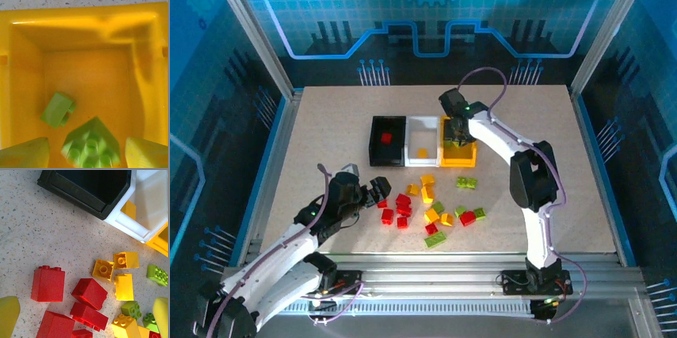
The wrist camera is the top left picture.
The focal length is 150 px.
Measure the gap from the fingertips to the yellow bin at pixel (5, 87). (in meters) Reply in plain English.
Right now, the yellow bin at pixel (5, 87) is 0.067m from the gripper tips.
